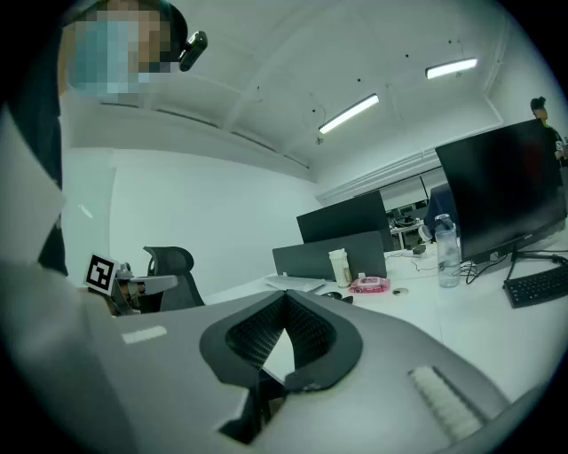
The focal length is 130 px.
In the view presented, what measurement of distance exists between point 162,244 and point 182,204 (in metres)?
0.56

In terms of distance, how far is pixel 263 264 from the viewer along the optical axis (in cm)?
198.1

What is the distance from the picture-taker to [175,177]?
1.46m

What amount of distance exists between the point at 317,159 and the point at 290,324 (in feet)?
13.94

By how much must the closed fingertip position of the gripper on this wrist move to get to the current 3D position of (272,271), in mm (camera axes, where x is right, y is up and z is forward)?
(-214, -691, 1936)

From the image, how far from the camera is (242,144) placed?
2474mm

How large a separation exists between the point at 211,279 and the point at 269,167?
2.44m

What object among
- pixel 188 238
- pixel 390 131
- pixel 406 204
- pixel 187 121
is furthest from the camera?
pixel 406 204

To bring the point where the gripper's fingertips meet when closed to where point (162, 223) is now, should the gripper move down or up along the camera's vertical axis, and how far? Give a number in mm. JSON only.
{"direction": "up", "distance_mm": 64}

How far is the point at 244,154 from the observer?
2.44m

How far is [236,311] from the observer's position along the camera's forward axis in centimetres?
7.0

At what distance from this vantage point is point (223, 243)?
5.531ft

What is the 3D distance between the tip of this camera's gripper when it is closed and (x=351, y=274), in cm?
67.4

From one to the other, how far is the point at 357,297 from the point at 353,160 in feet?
11.08

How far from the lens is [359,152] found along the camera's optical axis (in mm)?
2763

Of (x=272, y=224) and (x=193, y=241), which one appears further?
(x=272, y=224)

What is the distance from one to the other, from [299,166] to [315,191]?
86.4cm

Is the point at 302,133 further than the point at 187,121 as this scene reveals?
Yes

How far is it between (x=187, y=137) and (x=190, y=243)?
1.79 metres

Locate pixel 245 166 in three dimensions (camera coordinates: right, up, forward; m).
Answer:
(-0.770, 1.114, 2.361)

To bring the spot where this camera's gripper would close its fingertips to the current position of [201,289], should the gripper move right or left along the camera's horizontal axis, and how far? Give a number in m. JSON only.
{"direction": "left", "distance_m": 0.990}

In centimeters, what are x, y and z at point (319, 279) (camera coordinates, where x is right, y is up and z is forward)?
(19.4, -31.4, 72.1)

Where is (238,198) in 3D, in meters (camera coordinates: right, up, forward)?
(-0.764, 0.429, 2.054)

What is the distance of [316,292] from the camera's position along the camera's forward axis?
0.65 meters

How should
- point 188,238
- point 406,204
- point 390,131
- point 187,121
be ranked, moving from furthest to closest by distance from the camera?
1. point 406,204
2. point 390,131
3. point 187,121
4. point 188,238

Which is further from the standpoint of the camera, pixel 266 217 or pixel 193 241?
pixel 266 217

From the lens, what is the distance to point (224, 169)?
2029 mm
